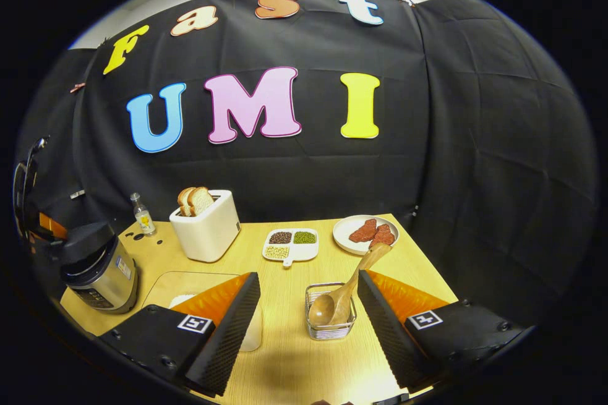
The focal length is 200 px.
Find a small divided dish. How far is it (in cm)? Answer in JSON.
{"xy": [292, 251], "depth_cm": 52.1}
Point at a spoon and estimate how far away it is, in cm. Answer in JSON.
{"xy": [328, 313], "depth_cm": 25.1}
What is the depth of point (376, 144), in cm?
79.5
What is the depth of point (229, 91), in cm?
62.6
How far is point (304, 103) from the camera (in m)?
0.692
